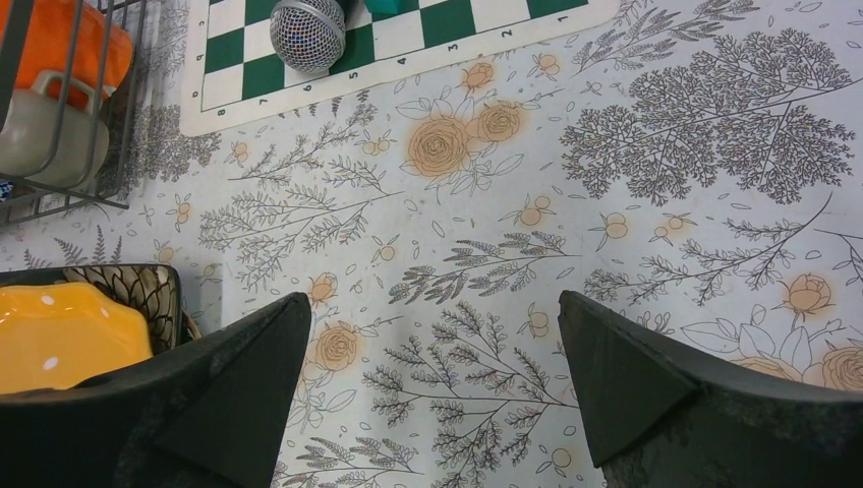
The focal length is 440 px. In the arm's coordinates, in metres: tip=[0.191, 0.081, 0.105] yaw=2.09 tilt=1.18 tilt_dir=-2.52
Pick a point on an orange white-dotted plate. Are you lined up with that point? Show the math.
Orange white-dotted plate: pixel (73, 336)
Going straight down, the gripper lands at: (483, 334)
Gap right in the image: about -0.245 m
Gap up in the image: about 0.002 m
Image right, in the arm's axes = (cos(yaw), sin(yaw)) = (cos(2.09), sin(2.09)) = (-0.496, 0.868)
Image up, in the arm's axes = (-sin(yaw), cos(yaw)) = (-0.868, -0.496)
Move = gap right * image right + gap up * image up = -0.245 * (-0.496, 0.868) + 0.002 * (-0.868, -0.496) = (0.120, -0.214) m
New position = tip + move = (0.191, 0.081) + (0.120, -0.214) = (0.311, -0.133) m
Length of the move = sqrt(0.120^2 + (-0.214)^2) = 0.245 m
Lined up (within 0.02 m)? 0.245 >= 0.02, so no
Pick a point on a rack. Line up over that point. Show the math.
Rack: pixel (25, 203)
Going straight down, the gripper lands at: (483, 334)
Gap right in the image: about -0.385 m
Gap up in the image: about 0.120 m
Image right, in the arm's axes = (cos(yaw), sin(yaw)) = (cos(2.09), sin(2.09)) = (-0.496, 0.868)
Image up, in the arm's axes = (-sin(yaw), cos(yaw)) = (-0.868, -0.496)
Move = gap right * image right + gap up * image up = -0.385 * (-0.496, 0.868) + 0.120 * (-0.868, -0.496) = (0.087, -0.394) m
New position = tip + move = (0.191, 0.081) + (0.087, -0.394) = (0.278, -0.313) m
Length of the move = sqrt(0.087^2 + (-0.394)^2) = 0.403 m
Already lined up (within 0.02 m)? 0.403 >= 0.02, so no
